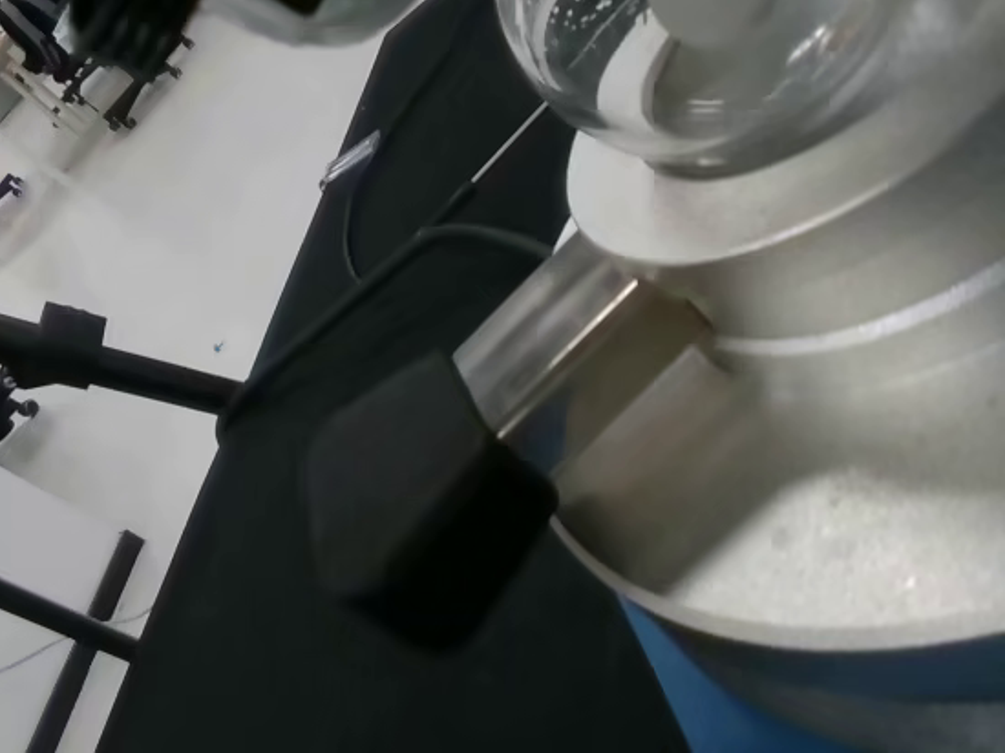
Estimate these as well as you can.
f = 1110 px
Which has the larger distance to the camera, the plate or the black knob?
The black knob
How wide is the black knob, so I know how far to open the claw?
1.2 inches
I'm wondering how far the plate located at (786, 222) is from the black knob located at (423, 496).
2.3 inches
